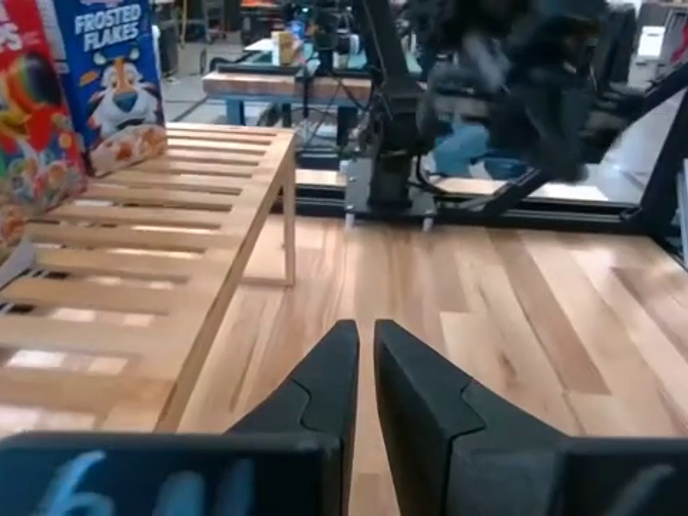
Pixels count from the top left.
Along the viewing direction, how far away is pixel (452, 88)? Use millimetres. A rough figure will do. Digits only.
369
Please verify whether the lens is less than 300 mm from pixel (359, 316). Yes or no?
no
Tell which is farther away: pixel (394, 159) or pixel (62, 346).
pixel (394, 159)
